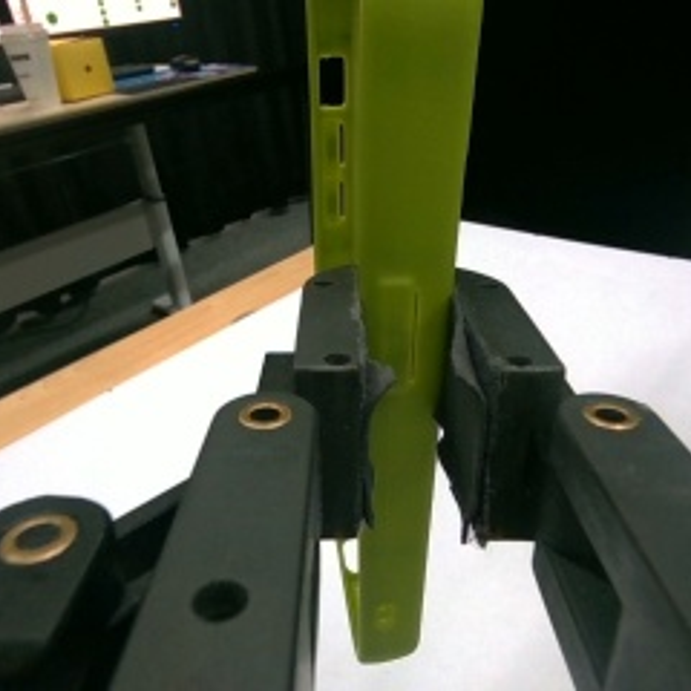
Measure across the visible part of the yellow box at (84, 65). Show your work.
Real span: about 10.5 cm
Edge pixels: (55, 73), (108, 60)
Span in the image = sqrt((108 - 55)^2 + (73 - 60)^2) = 55 px
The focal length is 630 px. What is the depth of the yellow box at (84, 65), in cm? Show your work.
Depth = focal length * real span / span in the image = 630 * 10.5 / 55 = 120.3 cm
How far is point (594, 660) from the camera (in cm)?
6.9
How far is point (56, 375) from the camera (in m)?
0.509
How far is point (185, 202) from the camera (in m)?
2.328
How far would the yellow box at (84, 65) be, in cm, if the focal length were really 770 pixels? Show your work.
Depth = focal length * real span / span in the image = 770 * 10.5 / 55 = 147.0 cm
